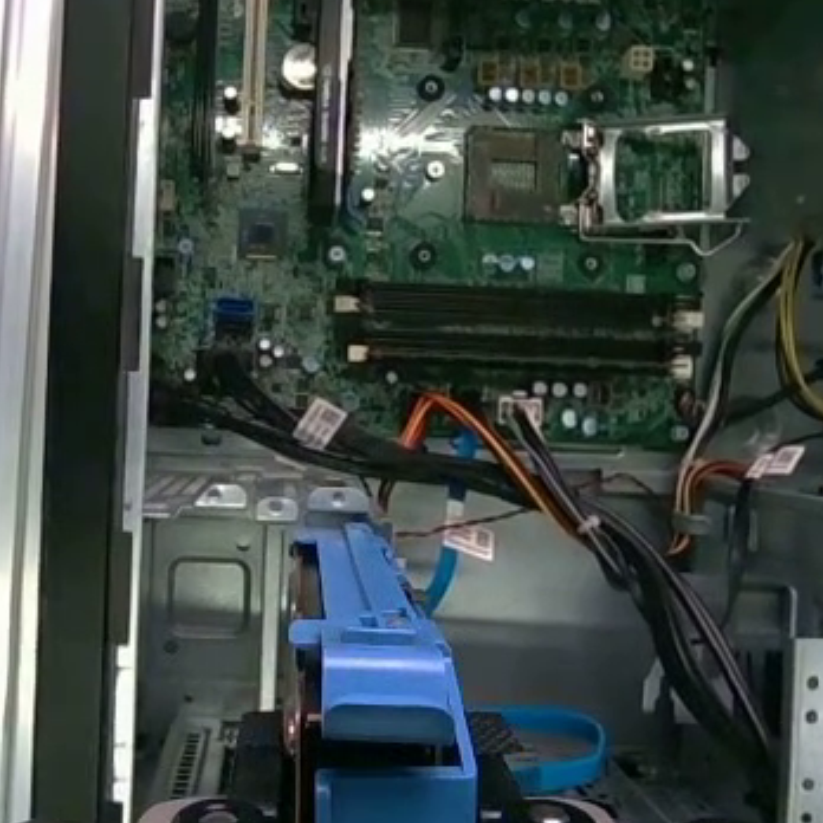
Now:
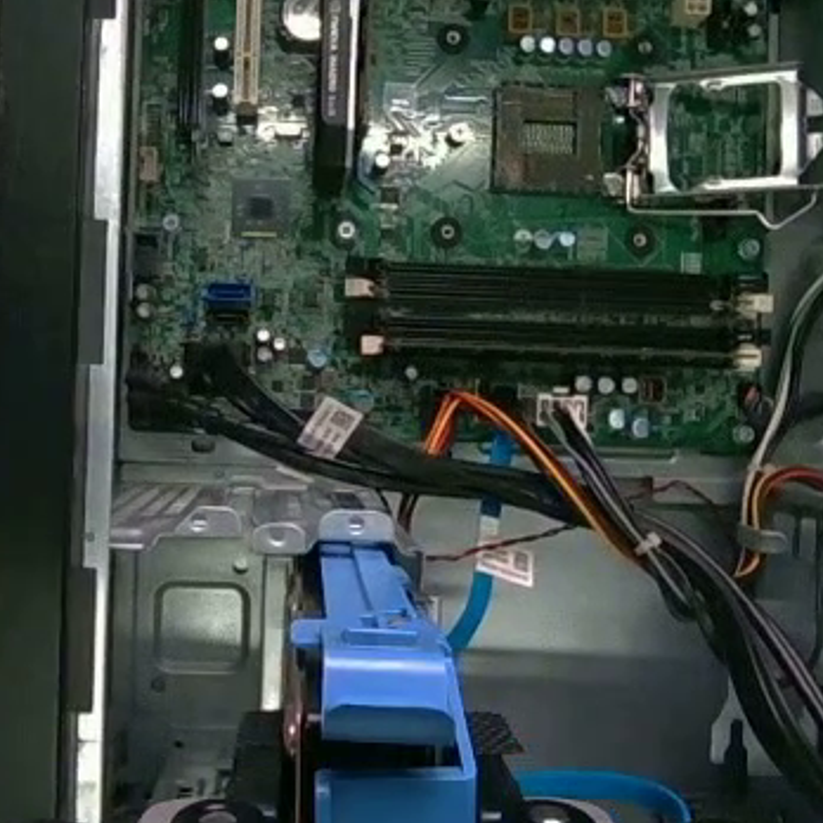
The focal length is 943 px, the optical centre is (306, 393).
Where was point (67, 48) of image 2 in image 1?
[113, 124]
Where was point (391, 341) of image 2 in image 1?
[374, 350]
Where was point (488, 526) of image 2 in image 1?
[454, 508]
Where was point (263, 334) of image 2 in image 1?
[264, 343]
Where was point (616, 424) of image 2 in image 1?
[568, 423]
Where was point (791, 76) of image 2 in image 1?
[720, 125]
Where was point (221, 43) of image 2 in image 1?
[230, 92]
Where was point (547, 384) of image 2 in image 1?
[508, 388]
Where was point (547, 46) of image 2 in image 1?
[512, 95]
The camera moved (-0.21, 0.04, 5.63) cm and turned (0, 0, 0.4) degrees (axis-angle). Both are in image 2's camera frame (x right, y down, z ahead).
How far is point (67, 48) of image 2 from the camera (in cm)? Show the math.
Match in image 1: (113, 124)
Lens distortion: small
Without the rotation = (113, 124) rotated by (0, 0, -0.4) degrees = (111, 125)
Parallax in y = 125 - 48 = 77 px
Pixels from centre = 125 - 393 = -268 px
Depth = (focal length · move down - pixels from centre · move ahead) / parallax = (943 · 0.04 - (-268) · 5.63) / 77 = (37.72 - (-1508.84)) / 77 = 1546.56 / 77 = 20.1 cm
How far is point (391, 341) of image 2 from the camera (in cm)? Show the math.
Match in image 1: (374, 350)
Lens distortion: small
Without the rotation = (374, 350) rotated by (0, 0, -0.4) degrees = (374, 350)
Parallax in x = 374 - 391 = -17 px
Pixels from centre = 374 - 306 = 68 px
Depth = (focal length · move right - pixels from centre · move ahead) / parallax = (943 · (-0.21) - 68 · 5.63) / (-17) = (-198.03 - 382.84) / (-17) = -580.87 / (-17) = 34.2 cm
